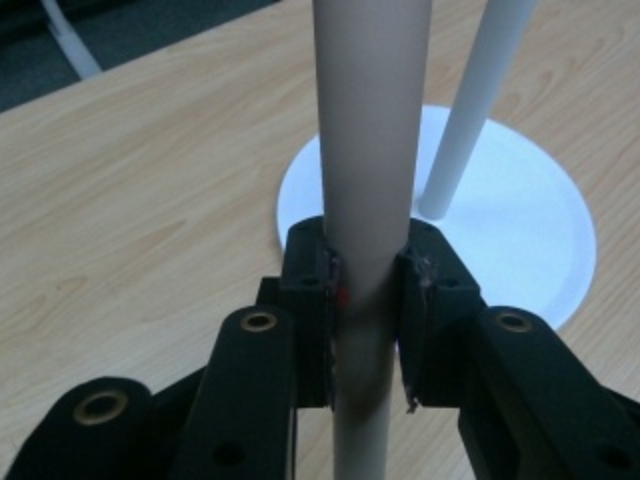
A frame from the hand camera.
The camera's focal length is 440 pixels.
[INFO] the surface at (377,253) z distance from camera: 85 millimeters.
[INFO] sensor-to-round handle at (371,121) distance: 71 millimeters.
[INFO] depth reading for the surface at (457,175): 258 millimeters.
